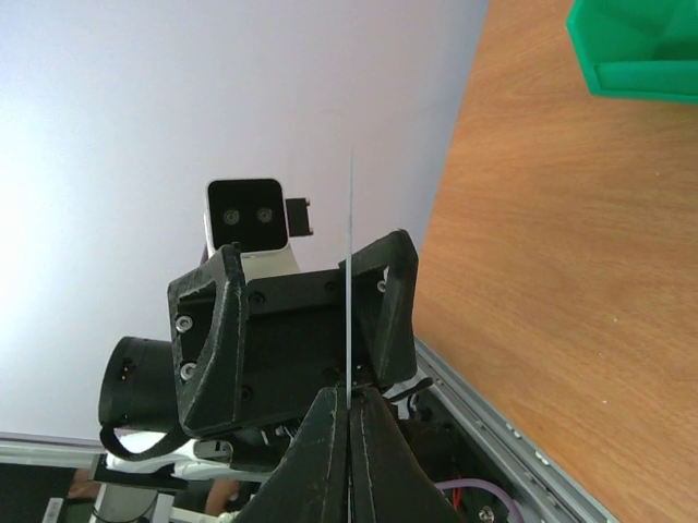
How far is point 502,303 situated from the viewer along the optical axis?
17.65 inches

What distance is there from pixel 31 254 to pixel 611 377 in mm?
736

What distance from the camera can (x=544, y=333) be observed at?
38.2cm

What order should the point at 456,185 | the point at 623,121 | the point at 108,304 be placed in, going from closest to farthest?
the point at 623,121
the point at 456,185
the point at 108,304

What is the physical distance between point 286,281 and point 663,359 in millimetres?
251

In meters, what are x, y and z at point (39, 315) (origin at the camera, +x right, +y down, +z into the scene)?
(-0.471, 0.088, 0.652)

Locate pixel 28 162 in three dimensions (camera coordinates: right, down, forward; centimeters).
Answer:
(-44.4, -13.4, 59.4)

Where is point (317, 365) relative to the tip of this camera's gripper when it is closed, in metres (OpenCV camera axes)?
(-0.014, 0.017, 0.109)

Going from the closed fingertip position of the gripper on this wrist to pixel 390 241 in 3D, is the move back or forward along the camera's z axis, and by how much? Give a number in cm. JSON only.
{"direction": "forward", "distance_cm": 7.0}

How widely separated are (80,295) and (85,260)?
0.057 m

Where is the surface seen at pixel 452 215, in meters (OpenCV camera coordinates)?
(0.147, -0.060, 0.595)

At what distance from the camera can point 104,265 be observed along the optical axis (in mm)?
649

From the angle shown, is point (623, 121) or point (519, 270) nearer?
point (623, 121)

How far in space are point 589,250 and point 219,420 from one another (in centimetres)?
32.1

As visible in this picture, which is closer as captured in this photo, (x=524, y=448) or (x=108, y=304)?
(x=524, y=448)

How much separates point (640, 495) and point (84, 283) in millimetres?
710

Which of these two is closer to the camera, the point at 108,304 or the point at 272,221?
the point at 272,221

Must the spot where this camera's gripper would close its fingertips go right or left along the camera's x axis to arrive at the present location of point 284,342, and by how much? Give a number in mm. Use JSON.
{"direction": "left", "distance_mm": 30}

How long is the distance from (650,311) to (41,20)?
75.1 centimetres

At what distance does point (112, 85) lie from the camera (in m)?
0.592

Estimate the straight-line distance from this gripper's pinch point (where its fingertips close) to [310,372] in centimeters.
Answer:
10.9

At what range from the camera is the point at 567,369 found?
1.148ft

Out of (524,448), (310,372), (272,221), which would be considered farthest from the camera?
(524,448)

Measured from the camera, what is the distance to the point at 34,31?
1.833ft

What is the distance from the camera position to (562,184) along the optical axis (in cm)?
40.0

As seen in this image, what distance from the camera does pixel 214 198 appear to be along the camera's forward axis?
0.758ft

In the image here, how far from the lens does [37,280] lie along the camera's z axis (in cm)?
63.7
